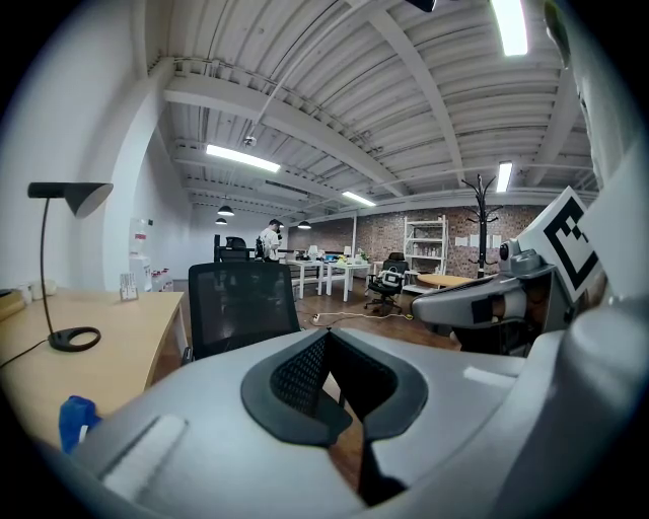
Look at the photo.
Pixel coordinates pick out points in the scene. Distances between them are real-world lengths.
### What is the direct line distance between point x=288, y=191 and point x=326, y=150? Round it. Tell me briefly.
Close to 2.3m.

### Estimate depth: point x=358, y=187. Round it. Tell me briefly.
About 4.4m from the camera.

### I need to know which is nearer the camera, point x=428, y=280 or point x=326, y=150. Answer in a sentence.
Point x=428, y=280 is closer.

